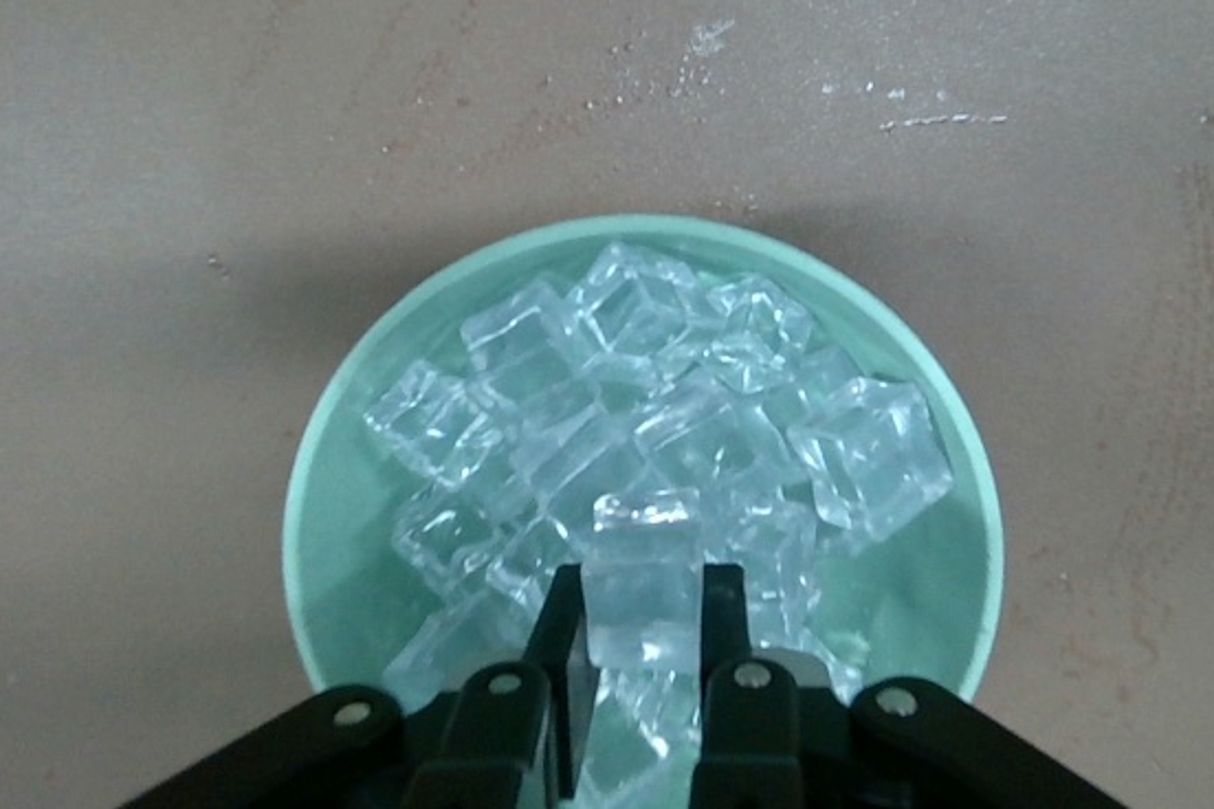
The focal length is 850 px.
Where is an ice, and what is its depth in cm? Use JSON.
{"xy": [867, 447], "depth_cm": 16.4}
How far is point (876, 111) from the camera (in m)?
0.197
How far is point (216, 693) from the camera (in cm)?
22.1
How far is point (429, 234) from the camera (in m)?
0.203
